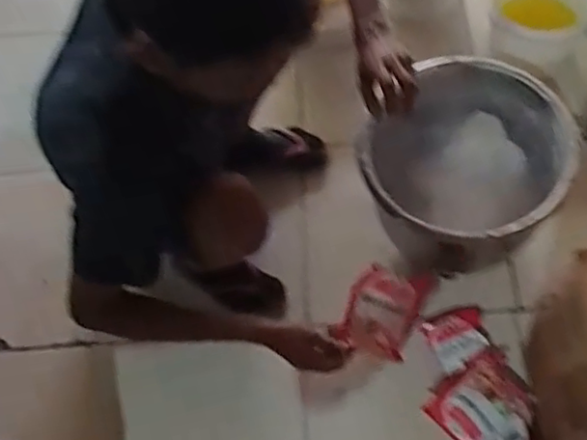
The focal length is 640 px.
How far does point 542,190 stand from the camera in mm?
1034

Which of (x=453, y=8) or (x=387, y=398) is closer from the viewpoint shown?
(x=387, y=398)

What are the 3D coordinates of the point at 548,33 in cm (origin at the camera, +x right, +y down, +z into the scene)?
(53.1, -39.0, 128.0)

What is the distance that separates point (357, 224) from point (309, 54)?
53.4cm

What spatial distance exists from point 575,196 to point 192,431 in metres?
0.867

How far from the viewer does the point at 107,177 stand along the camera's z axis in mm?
901

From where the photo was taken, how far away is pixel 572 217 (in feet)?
4.088

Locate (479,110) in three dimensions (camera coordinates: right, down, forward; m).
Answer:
(0.340, -0.201, 1.140)

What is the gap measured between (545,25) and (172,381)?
1031 millimetres

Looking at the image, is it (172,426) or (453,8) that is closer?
(172,426)

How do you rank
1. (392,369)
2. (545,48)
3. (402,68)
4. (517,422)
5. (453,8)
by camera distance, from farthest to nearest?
(453,8)
(545,48)
(392,369)
(517,422)
(402,68)

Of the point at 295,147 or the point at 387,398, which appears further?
the point at 295,147

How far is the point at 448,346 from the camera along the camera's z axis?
1125 millimetres

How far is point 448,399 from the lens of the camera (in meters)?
1.040

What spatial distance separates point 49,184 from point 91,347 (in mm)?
442

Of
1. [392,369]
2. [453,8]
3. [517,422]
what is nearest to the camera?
[517,422]

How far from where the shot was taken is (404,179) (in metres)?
1.090

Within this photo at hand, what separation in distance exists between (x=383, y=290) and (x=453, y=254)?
0.424ft

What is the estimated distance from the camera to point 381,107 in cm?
93.5

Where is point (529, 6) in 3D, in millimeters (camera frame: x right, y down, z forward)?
(498, -453, 1302)

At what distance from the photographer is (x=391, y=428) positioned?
111.8 centimetres

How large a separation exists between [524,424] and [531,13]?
830 millimetres

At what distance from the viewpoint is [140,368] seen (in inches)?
48.71
